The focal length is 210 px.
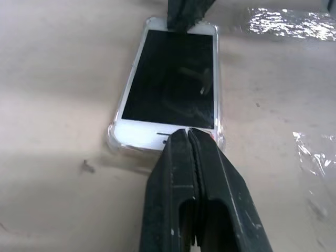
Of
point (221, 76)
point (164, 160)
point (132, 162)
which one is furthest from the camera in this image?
point (221, 76)

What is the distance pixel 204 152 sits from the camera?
0.074 meters

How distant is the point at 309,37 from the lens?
155 mm

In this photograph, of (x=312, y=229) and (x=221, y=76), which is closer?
(x=312, y=229)

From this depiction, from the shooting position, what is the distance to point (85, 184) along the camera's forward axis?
0.090 m

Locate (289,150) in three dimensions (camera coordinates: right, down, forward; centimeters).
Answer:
(5.9, 1.1, 10.1)

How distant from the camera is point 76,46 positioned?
0.142 m

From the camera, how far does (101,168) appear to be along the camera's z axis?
9.4 cm

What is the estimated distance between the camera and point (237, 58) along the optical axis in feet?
0.450

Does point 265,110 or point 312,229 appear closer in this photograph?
point 312,229

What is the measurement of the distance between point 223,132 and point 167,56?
0.202 ft

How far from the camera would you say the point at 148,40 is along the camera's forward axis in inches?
5.58

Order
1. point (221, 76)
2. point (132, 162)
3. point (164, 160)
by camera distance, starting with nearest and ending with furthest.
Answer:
1. point (164, 160)
2. point (132, 162)
3. point (221, 76)

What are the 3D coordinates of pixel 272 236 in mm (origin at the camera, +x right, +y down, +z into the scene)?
(41, 43, 80)

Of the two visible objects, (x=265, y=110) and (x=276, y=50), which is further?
(x=276, y=50)

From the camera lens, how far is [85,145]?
101 millimetres

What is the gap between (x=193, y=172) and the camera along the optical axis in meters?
0.065

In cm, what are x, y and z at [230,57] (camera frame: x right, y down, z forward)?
(4.1, -4.6, 13.7)

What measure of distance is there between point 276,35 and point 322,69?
0.138 ft

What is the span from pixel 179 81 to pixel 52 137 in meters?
0.074

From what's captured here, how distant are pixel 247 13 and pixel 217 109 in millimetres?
110

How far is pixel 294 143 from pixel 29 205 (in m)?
0.124

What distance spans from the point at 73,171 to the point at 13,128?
0.145ft
